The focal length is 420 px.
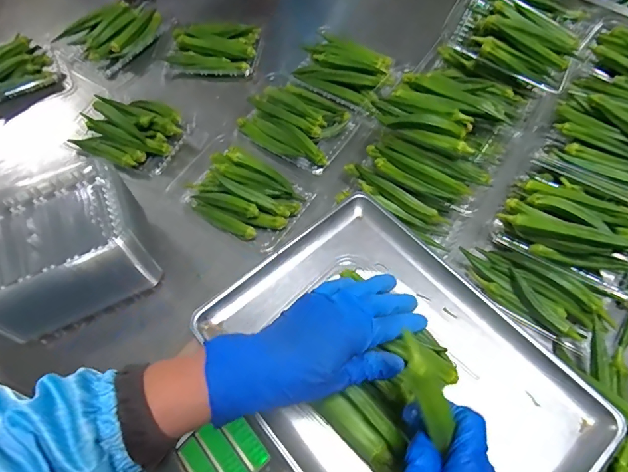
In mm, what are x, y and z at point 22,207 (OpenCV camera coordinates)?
(-366, -35, 531)

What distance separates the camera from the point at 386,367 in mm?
340

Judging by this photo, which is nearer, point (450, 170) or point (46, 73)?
point (450, 170)

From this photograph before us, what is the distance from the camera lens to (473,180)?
56.1 cm

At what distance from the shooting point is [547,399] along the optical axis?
388 mm

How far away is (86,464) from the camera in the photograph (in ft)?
0.847

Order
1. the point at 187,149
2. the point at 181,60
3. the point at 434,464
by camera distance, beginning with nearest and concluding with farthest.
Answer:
the point at 434,464
the point at 187,149
the point at 181,60

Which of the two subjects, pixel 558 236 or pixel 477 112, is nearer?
pixel 558 236

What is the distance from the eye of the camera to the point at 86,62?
80.9 cm

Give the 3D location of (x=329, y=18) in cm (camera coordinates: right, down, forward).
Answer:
(4.6, -64.8, 126.2)

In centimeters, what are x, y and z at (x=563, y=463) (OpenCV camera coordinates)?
(21.3, 19.4, 36.0)

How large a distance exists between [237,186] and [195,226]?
0.284 ft

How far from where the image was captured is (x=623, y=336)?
506mm

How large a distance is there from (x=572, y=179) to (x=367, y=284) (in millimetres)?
364

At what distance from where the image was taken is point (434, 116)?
55.4 centimetres

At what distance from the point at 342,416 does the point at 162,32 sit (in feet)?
2.519

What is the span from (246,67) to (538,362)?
64.5 cm

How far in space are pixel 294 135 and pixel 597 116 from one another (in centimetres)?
43.2

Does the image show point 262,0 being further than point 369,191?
Yes

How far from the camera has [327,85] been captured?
0.732 m

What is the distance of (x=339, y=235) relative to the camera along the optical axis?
0.483 m

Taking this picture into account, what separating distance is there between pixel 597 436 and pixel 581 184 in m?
0.332

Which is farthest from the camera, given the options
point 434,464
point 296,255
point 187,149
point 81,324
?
point 187,149
